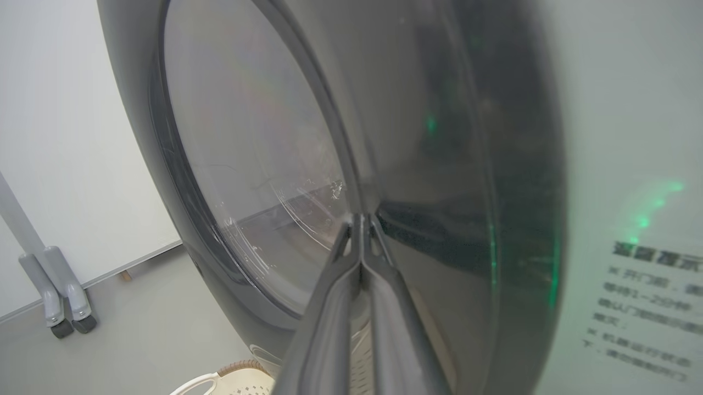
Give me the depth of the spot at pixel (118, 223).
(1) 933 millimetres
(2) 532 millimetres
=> (1)
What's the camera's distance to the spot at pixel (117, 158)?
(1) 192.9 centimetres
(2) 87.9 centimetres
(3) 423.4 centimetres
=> (2)
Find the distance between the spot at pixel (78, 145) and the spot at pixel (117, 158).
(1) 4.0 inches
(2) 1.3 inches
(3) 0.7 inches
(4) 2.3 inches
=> (1)
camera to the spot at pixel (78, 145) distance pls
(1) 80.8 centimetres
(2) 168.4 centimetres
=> (1)
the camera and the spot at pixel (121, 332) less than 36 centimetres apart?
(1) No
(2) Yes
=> (1)
